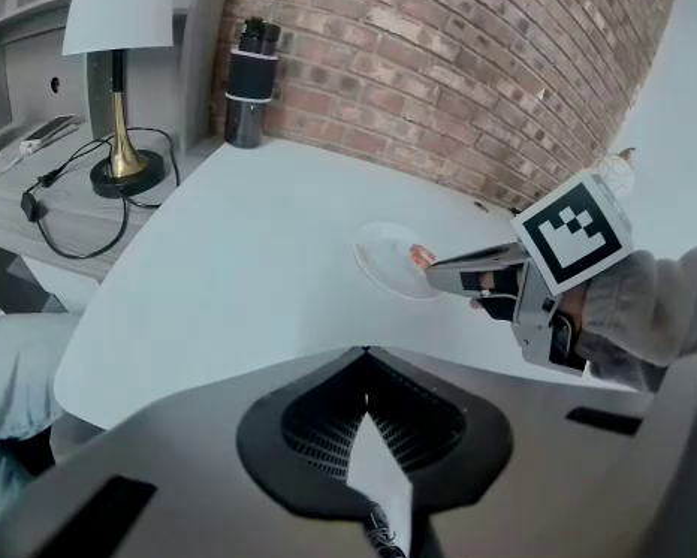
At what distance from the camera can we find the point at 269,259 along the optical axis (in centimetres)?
25.3

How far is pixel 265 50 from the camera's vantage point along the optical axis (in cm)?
26.5

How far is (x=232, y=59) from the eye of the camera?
26.3cm

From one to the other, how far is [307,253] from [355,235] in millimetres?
73

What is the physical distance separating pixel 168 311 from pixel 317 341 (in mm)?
139

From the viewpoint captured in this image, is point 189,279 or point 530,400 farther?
point 189,279

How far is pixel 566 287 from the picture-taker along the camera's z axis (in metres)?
0.114

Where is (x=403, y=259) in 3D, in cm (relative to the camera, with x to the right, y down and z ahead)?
(7.8, -2.7, 31.8)

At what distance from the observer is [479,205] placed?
62.2cm

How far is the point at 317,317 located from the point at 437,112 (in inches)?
22.60

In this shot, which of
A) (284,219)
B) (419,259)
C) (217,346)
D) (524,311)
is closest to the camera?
(524,311)

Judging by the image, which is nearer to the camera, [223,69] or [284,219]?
[284,219]

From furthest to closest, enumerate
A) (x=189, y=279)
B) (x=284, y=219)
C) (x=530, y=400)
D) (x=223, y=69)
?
(x=223, y=69) > (x=284, y=219) > (x=189, y=279) > (x=530, y=400)

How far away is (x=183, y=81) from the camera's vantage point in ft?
0.866

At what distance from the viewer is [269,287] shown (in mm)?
231

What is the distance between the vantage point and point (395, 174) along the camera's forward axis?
0.557m

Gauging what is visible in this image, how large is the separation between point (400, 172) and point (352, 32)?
0.376m

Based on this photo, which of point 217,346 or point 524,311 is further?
point 217,346

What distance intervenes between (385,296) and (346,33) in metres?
0.538

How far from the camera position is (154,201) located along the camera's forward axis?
0.891 ft

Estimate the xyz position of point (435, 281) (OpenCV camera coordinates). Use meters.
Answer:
(0.099, 0.005, 0.246)

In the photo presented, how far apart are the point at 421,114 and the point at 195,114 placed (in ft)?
1.734

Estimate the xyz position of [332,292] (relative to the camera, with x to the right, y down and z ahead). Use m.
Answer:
(-0.017, 0.015, 0.251)
